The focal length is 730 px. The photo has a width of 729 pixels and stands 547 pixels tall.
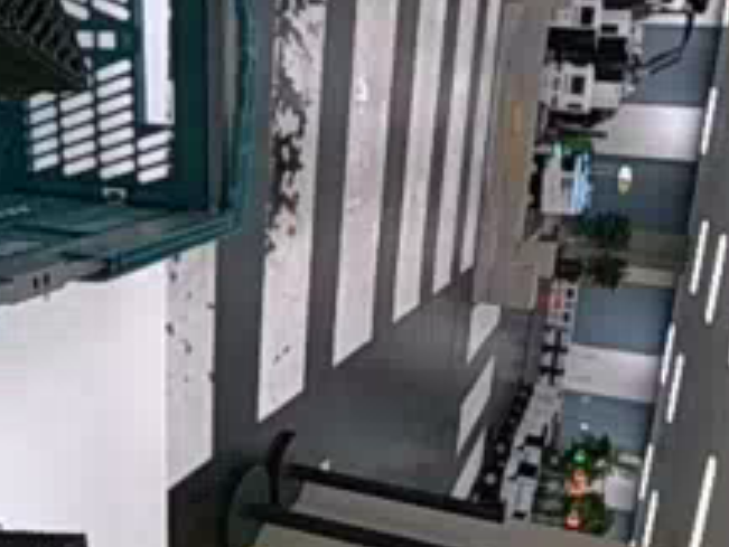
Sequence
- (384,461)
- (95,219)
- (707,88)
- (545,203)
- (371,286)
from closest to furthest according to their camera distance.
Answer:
1. (95,219)
2. (371,286)
3. (384,461)
4. (545,203)
5. (707,88)

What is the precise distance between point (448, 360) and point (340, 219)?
10.193 feet

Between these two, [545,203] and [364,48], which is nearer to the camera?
[364,48]

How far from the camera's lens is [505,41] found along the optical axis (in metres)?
6.359

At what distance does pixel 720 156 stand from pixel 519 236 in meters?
5.516

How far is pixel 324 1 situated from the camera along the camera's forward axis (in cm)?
269.1

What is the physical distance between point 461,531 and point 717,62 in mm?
12105

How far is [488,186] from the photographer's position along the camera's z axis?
262.32 inches

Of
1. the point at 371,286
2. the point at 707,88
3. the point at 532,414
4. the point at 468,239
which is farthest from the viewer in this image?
the point at 707,88

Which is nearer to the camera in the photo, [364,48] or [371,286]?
[364,48]

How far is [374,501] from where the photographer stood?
3168 mm

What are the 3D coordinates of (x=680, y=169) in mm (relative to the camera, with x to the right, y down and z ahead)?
(5555, -1827, 12906)

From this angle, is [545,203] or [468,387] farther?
[545,203]

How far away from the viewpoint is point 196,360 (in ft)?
7.065

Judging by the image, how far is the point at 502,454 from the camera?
9493 mm

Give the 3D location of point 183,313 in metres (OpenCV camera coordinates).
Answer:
(-0.512, 0.115, 2.055)

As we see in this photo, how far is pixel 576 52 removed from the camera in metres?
8.593

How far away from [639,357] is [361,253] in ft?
36.326

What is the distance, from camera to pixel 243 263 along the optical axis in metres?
2.367

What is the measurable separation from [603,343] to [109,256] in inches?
549.70

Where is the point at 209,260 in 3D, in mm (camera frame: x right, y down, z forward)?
(-458, -38, 2167)

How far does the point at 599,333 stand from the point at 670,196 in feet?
9.035

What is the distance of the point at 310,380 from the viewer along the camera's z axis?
3069 mm
